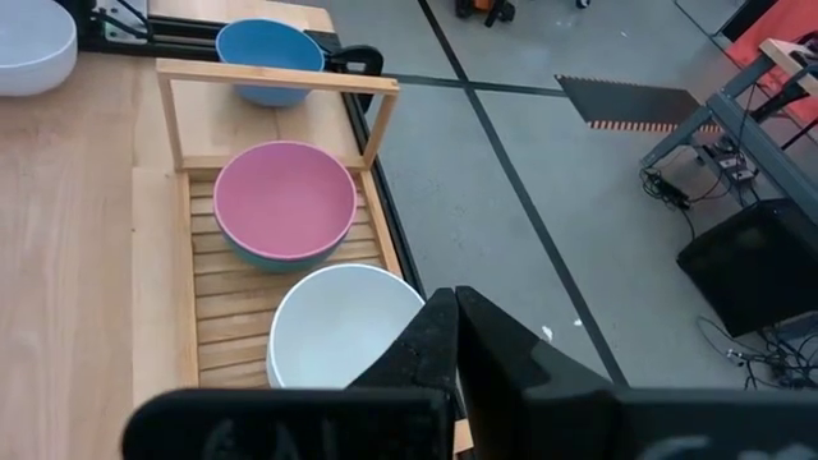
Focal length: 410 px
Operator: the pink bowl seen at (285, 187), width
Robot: roughly 14.9 cm
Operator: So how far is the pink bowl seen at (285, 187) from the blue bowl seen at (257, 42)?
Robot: Best guess: 29.3 cm.
